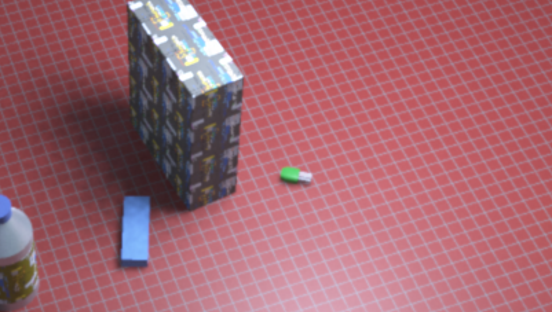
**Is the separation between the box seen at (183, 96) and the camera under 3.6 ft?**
No.

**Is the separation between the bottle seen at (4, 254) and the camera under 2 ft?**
No.

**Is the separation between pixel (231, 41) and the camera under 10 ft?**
Yes.

